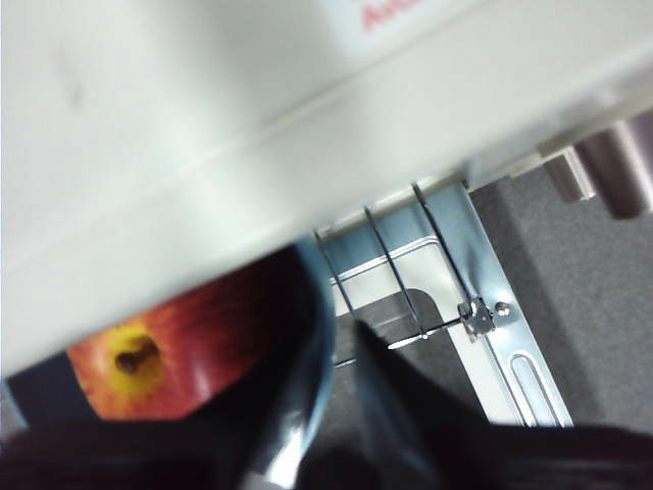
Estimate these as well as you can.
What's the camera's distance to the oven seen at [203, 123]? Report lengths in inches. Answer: 2.2 in
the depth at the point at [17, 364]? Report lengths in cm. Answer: 6.7 cm
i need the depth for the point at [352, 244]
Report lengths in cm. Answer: 22.5 cm
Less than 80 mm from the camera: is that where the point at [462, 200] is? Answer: no
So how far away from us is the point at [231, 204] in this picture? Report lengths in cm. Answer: 5.3 cm
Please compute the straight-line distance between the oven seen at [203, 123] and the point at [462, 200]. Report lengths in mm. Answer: 170 mm
